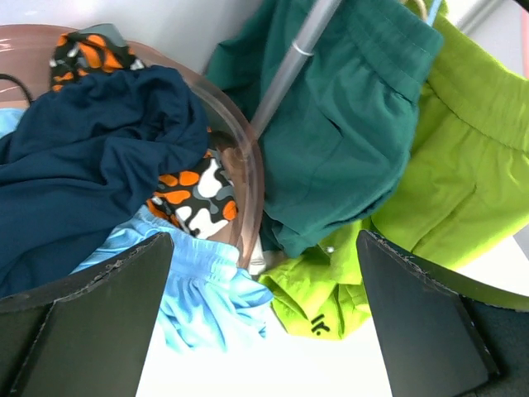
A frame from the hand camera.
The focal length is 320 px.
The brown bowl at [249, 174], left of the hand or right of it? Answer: left
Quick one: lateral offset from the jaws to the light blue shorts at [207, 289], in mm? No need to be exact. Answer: 55 to the left
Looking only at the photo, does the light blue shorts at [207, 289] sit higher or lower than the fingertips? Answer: Lower.
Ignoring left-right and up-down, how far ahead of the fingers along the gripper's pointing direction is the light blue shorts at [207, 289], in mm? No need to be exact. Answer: 45
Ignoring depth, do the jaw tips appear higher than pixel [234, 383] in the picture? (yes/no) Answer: Yes.
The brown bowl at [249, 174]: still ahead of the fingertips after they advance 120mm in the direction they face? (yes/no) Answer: Yes.
